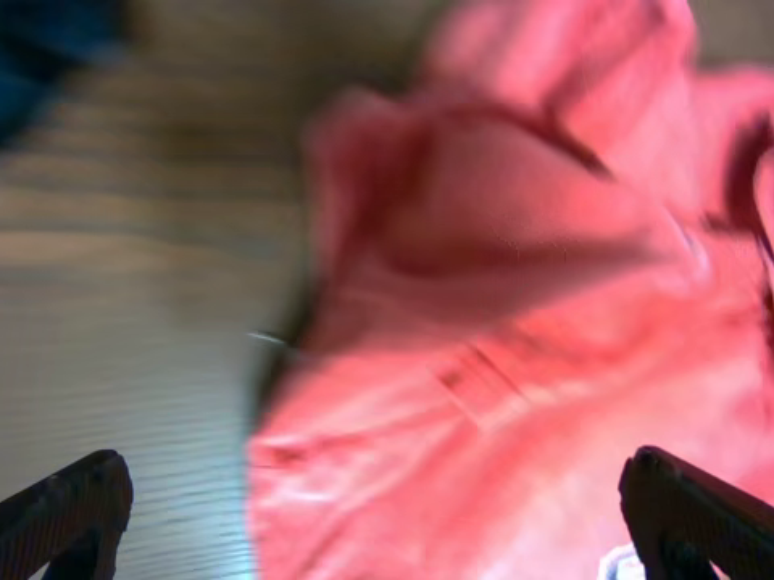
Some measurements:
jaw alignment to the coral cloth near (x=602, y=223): right by 8.8 cm and up by 0.6 cm
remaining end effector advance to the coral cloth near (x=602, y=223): 12.5 cm
